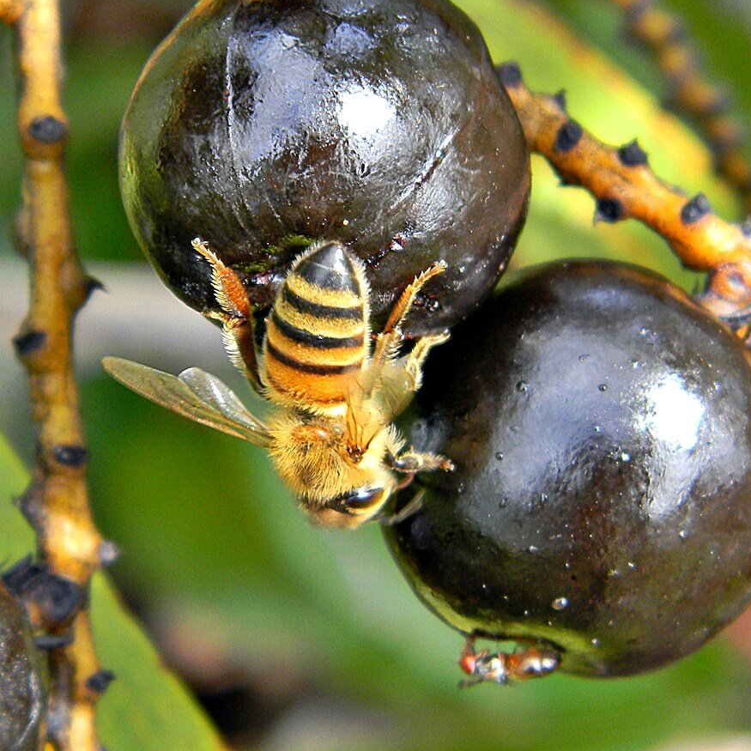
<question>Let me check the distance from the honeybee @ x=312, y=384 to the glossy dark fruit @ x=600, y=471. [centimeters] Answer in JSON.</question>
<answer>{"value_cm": 1.2}</answer>
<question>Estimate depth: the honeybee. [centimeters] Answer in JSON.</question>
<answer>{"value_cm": 7.3}</answer>
